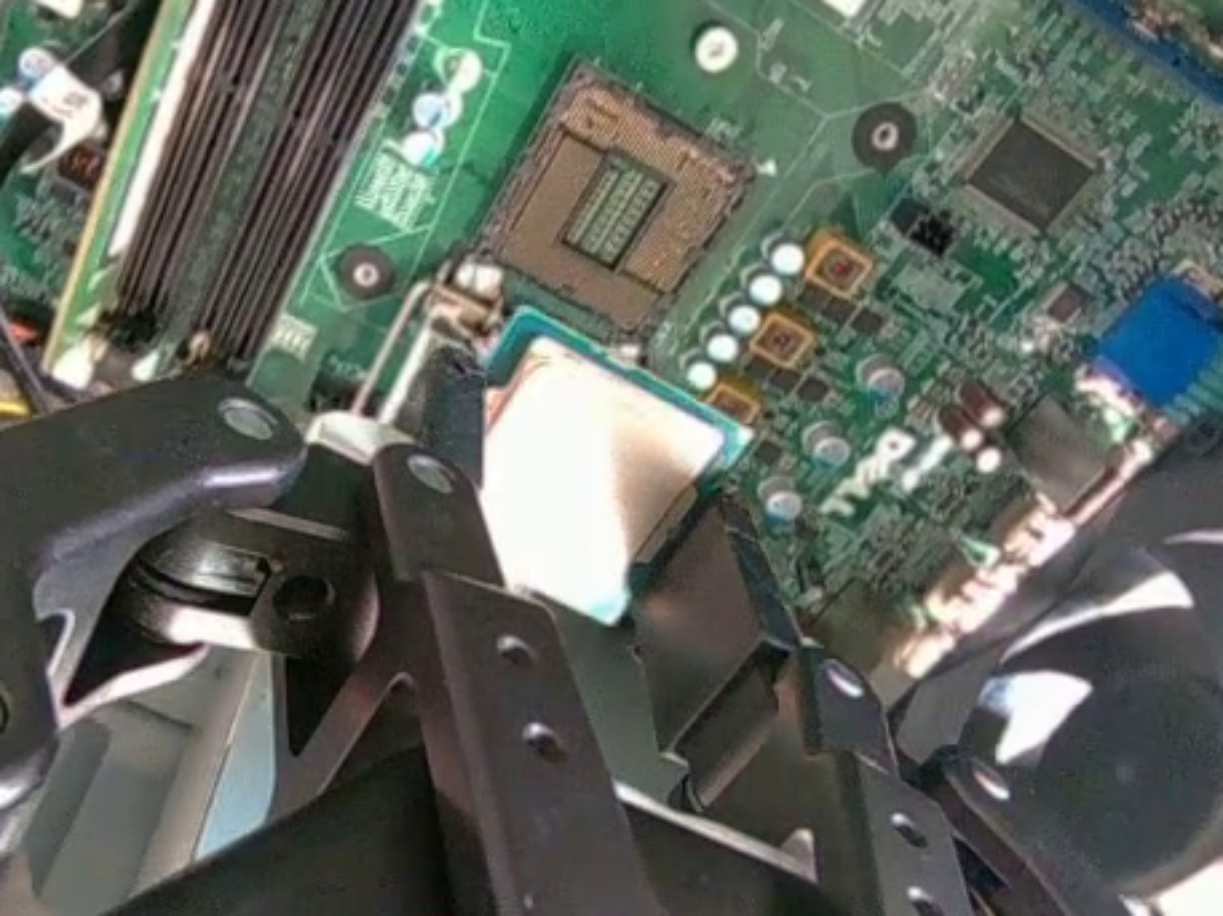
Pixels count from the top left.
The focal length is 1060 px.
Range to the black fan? 160 millimeters
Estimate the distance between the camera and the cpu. 149 millimeters
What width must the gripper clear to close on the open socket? 40 millimeters
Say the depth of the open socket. 208 millimeters
